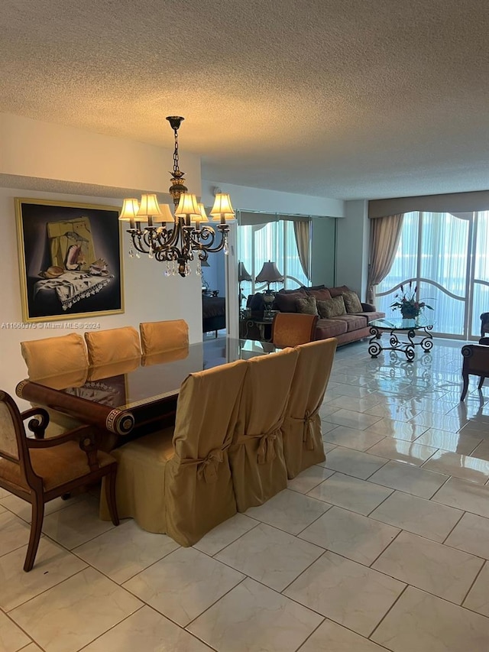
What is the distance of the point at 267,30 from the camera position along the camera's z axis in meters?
2.13

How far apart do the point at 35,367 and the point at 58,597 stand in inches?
61.0

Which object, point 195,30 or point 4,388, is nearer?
point 195,30

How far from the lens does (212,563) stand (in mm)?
2457

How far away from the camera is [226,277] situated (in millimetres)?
7359

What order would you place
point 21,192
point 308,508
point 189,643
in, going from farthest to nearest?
point 21,192 > point 308,508 > point 189,643

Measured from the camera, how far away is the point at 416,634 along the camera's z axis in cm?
200

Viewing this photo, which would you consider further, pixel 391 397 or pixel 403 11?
pixel 391 397

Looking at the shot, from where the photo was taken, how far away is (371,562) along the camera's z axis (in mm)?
2477

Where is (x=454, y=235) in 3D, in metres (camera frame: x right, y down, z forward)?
(3.76, -1.63, 8.59)

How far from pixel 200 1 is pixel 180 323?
9.70 feet

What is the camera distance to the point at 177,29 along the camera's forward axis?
2.12 meters

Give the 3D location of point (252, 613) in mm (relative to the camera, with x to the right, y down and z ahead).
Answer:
(35, 1269, 2115)

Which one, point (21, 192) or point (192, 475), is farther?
point (21, 192)

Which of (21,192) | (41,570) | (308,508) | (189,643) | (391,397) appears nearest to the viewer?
(189,643)

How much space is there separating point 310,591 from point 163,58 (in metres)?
2.71

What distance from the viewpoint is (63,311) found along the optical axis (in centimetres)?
447

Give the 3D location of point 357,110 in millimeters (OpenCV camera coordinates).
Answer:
(799, -1517, 3371)

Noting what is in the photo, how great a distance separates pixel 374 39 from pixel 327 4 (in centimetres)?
42

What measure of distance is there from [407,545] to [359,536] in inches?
10.1

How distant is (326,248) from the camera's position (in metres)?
9.72

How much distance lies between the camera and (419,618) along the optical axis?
209 centimetres

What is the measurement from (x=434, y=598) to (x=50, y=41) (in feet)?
10.3
